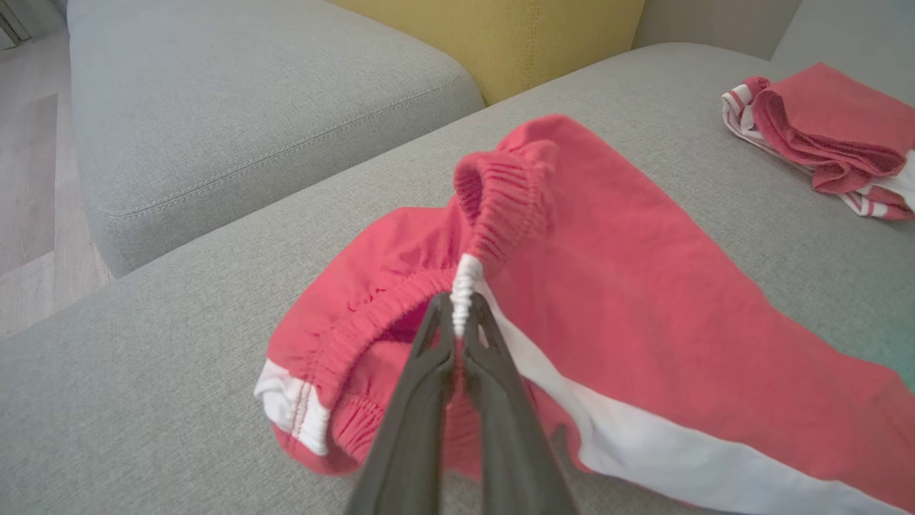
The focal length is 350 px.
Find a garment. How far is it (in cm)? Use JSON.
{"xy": [713, 408], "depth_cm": 13.4}
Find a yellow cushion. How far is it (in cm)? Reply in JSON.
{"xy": [519, 41], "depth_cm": 51.5}
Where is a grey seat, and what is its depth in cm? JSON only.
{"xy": [243, 95], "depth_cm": 44.2}
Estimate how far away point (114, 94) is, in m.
0.48
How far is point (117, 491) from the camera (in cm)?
15.5
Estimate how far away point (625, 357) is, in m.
0.14
